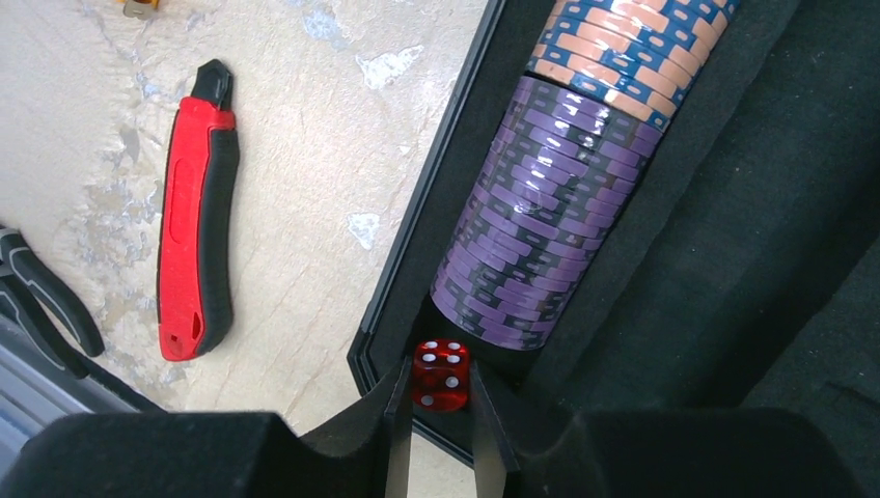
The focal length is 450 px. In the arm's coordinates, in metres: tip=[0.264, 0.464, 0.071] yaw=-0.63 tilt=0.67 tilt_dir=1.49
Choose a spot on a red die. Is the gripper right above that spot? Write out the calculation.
Red die: pixel (441, 360)
Spot straight below the gripper: (440, 365)
Error right in the picture ≈ 0.002 m
Error up in the picture ≈ 0.004 m
Picture right, in the arm's axes = (cos(yaw), sin(yaw)) = (cos(-0.63), sin(-0.63)) = (0.808, -0.589)
Picture up, in the arm's axes = (-sin(yaw), cos(yaw)) = (0.589, 0.808)
Move = error right × picture right + error up × picture up = 0.002 × (0.808, -0.589) + 0.004 × (0.589, 0.808) = (0.004, 0.002) m
New position = tip + move = (0.264, 0.464) + (0.004, 0.002) = (0.268, 0.466) m
Length of the move = √(0.004² + 0.002²) = 0.004 m
Lined up (within 0.02 m)? 0.004 < 0.02, so yes
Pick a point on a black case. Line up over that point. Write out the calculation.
Black case: pixel (722, 315)
Spot straight below the gripper: (440, 365)
Error right in the picture ≈ 0.082 m
Error up in the picture ≈ 0.019 m
Picture right, in the arm's axes = (cos(yaw), sin(yaw)) = (cos(-0.63), sin(-0.63)) = (0.808, -0.589)
Picture up, in the arm's axes = (-sin(yaw), cos(yaw)) = (0.589, 0.808)
Move = error right × picture right + error up × picture up = 0.082 × (0.808, -0.589) + 0.019 × (0.589, 0.808) = (0.077, -0.033) m
New position = tip + move = (0.264, 0.464) + (0.077, -0.033) = (0.341, 0.431) m
Length of the move = √(0.077² + (-0.033)²) = 0.084 m
Lined up to begin with (within 0.02 m)? 0.084 ≥ 0.02, so no
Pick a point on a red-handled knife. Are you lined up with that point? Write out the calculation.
Red-handled knife: pixel (193, 296)
Spot straight below the gripper: (440, 365)
Error right in the picture ≈ -0.154 m
Error up in the picture ≈ -0.001 m
Picture right, in the arm's axes = (cos(yaw), sin(yaw)) = (cos(-0.63), sin(-0.63)) = (0.808, -0.589)
Picture up, in the arm's axes = (-sin(yaw), cos(yaw)) = (0.589, 0.808)
Move = error right × picture right + error up × picture up = -0.154 × (0.808, -0.589) + (-0.001) × (0.589, 0.808) = (-0.125, 0.090) m
New position = tip + move = (0.264, 0.464) + (-0.125, 0.090) = (0.139, 0.554) m
Length of the move = √((-0.125)² + 0.090²) = 0.154 m
Lined up (within 0.02 m)? 0.154 ≥ 0.02, so no
